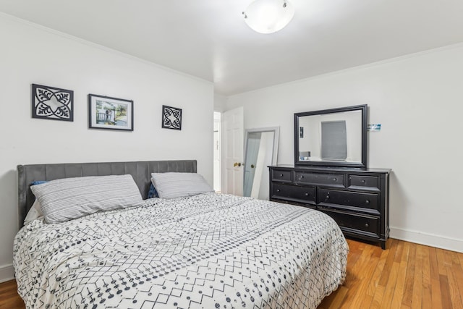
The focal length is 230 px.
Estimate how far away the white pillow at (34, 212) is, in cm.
195.6
